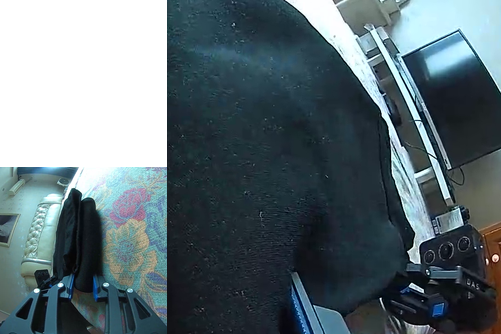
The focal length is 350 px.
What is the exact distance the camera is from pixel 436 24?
8.062 ft

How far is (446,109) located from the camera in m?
2.020

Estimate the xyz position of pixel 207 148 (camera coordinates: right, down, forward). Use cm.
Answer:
(-3.6, -0.6, 9.4)

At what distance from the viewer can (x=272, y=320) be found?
0.093 meters

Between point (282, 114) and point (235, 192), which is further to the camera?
point (282, 114)

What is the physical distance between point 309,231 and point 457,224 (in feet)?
6.149

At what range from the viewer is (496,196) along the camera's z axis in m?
1.999

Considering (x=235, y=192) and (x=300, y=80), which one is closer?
(x=235, y=192)

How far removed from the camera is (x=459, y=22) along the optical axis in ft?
7.815

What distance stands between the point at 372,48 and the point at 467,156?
987mm

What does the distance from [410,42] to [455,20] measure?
431 millimetres

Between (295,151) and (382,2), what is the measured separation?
2718 millimetres

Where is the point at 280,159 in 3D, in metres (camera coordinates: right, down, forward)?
(-0.019, -0.003, 0.121)

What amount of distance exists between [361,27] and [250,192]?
2.645 m

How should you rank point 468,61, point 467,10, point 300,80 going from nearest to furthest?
point 300,80 → point 468,61 → point 467,10

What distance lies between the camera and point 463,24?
2.362 meters

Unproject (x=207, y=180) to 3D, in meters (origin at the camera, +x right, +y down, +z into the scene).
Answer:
(-0.035, 0.004, 0.091)

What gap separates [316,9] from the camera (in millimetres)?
733

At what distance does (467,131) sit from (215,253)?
202.9cm

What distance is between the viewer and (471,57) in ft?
6.704

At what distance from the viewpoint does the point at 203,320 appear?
7.5cm

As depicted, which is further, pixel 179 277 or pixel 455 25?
pixel 455 25

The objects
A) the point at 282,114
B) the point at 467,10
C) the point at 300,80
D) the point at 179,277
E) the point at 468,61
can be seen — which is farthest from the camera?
the point at 467,10
